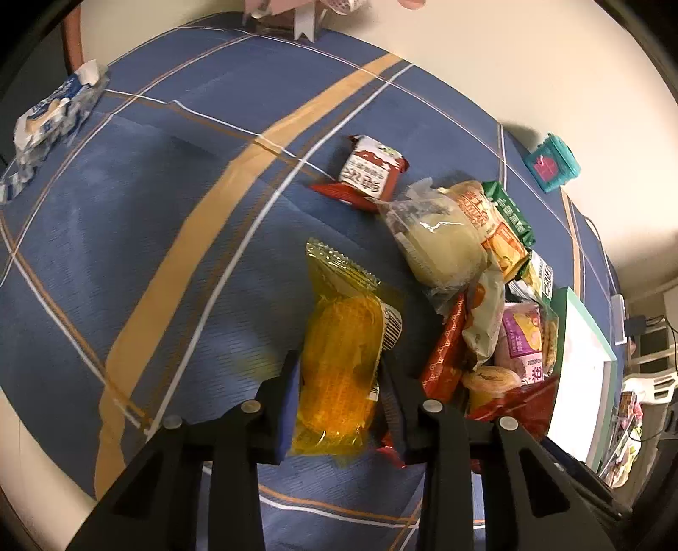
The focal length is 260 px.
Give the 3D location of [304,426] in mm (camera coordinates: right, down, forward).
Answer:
(-15, 58, 101)

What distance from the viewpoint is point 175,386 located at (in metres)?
0.120

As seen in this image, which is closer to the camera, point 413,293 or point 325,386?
point 325,386

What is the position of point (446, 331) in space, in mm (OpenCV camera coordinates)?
(63, 23, 140)

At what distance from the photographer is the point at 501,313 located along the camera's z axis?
138 mm

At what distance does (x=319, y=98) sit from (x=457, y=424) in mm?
284

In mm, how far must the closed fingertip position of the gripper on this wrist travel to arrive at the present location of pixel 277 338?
38

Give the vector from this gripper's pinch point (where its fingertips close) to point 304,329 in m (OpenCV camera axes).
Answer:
(-0.019, -0.012, 0.020)

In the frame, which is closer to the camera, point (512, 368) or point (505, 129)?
point (512, 368)

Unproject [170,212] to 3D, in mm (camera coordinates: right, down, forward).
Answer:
(-113, -53, 144)

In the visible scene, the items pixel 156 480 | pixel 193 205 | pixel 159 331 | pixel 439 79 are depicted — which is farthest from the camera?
pixel 439 79

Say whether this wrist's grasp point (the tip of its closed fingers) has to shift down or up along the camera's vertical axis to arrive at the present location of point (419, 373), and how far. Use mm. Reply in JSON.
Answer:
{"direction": "down", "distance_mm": 20}

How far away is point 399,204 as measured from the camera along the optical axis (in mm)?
159

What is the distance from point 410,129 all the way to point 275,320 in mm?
239

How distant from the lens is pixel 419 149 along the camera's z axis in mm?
227

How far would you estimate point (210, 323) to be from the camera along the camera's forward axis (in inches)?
5.34

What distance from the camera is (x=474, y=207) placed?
0.605ft

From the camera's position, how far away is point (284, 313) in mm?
150

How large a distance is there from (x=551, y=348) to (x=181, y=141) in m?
0.358

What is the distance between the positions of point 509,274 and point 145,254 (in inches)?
10.69

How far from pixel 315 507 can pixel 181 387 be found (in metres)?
0.109

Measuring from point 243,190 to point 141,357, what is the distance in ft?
0.418

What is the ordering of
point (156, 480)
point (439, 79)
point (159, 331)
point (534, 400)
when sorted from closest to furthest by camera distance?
1. point (156, 480)
2. point (534, 400)
3. point (159, 331)
4. point (439, 79)

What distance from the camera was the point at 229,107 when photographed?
18.0 centimetres

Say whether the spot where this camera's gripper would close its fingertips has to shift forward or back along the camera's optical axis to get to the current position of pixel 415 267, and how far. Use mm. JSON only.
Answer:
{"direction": "forward", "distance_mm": 35}

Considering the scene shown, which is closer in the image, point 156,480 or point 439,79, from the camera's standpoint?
point 156,480

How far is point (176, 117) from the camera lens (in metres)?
0.163
